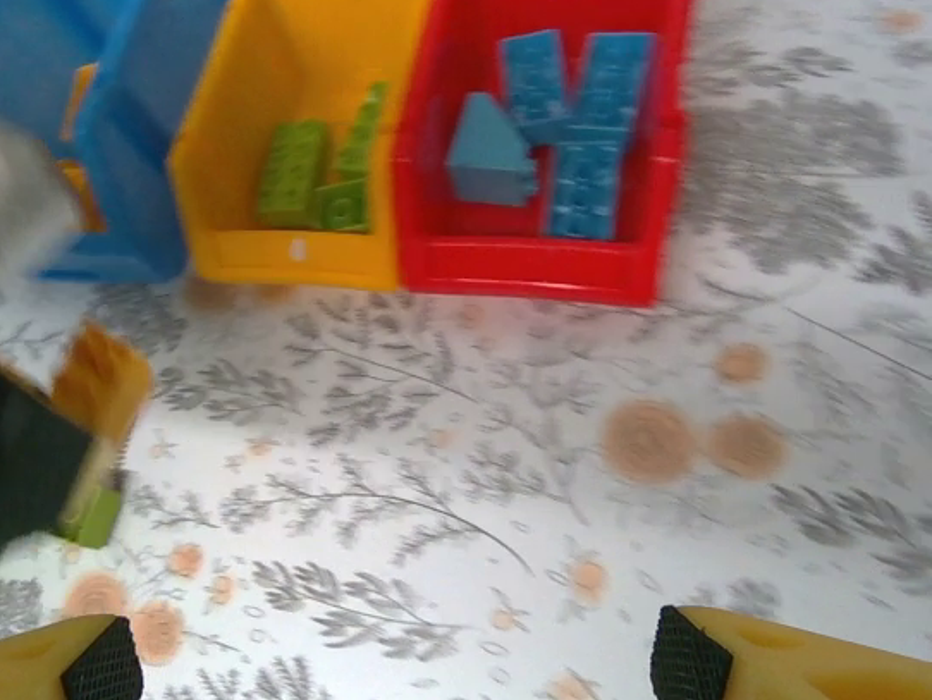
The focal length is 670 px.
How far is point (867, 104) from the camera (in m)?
0.33
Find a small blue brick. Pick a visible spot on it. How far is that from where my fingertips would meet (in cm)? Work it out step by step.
Where the fingertips would meet: at (395, 642), depth: about 9.3 cm
Small blue brick: at (532, 59), depth: about 36.6 cm
Ahead = object depth - fingertip depth = 36.6 - 9.3 = 27.3 cm
Right of the fingertips: about 7.8 cm
Down from the fingertips: about -21.5 cm
Distance = sqrt(ahead^2 + right^2 + down^2) = sqrt(27.3^2 + 7.8^2 + (-21.5)^2) = 35.6 cm
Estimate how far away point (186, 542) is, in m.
0.35
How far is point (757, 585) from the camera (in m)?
0.27
